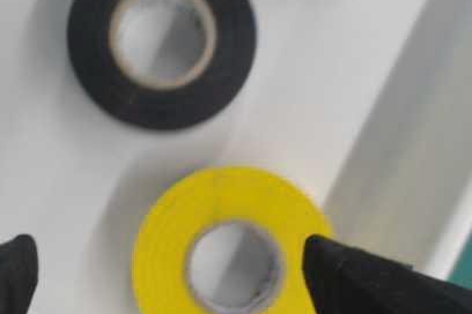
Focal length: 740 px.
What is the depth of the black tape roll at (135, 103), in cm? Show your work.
True size ≈ 6.6 cm
Edges: (68, 42), (256, 42)
Apparent size = 256 - 68 = 188 px
Depth = focal length × true size / apparent size = 740 × 6.6 / 188 = 26.0 cm
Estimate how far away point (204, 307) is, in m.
0.271
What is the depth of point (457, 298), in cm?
11.7
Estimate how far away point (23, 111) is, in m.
0.281
